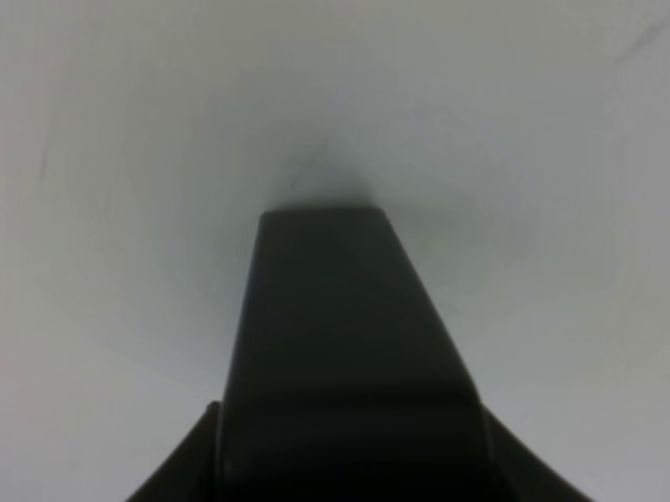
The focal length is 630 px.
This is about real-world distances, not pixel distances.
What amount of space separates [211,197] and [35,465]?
9.8cm

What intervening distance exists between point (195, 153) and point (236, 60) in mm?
25

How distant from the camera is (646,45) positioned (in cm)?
16.6

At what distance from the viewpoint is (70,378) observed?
7.07 inches

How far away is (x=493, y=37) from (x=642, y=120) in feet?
0.16

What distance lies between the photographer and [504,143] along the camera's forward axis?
17.1cm

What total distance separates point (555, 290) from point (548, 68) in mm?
64

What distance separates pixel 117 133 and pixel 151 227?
0.03 meters

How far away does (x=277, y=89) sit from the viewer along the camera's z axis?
158 mm

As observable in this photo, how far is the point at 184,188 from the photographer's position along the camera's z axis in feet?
0.54

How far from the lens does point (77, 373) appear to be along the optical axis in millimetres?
179

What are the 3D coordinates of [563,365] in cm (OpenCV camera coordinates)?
(7.1, 3.7, 20.0)

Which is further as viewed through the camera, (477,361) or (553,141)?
(477,361)

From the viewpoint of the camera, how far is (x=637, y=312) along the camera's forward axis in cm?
19.6

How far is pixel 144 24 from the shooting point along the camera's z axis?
0.489 ft

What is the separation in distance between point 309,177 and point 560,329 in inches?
3.59

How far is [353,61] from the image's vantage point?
158 mm

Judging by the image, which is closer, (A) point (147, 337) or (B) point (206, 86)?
(B) point (206, 86)

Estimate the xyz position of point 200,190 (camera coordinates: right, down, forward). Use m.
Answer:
(-0.035, -0.015, 0.165)

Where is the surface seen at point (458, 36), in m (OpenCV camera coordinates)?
(0.030, -0.053, 0.159)
